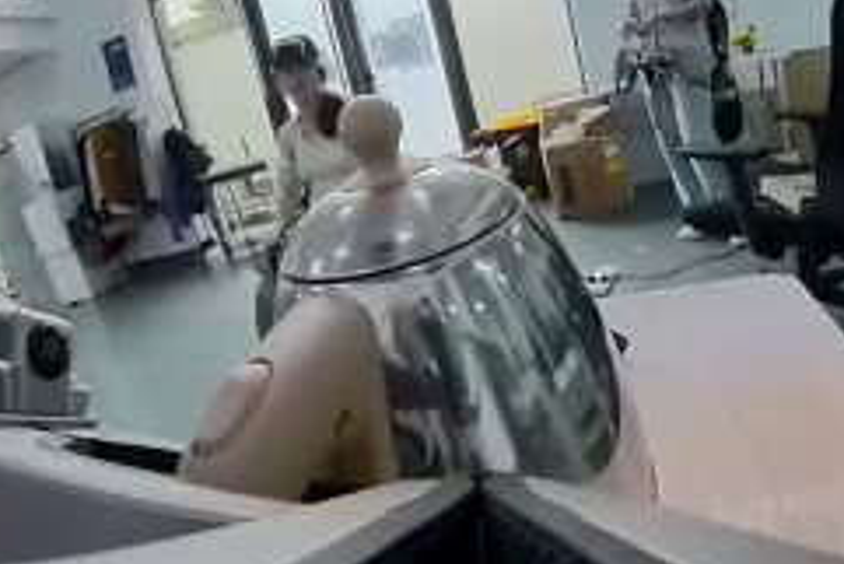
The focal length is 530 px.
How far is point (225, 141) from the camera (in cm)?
428.3
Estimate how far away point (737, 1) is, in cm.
339.9
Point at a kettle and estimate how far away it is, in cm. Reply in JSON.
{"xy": [506, 380], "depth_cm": 15.3}
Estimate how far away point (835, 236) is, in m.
1.223
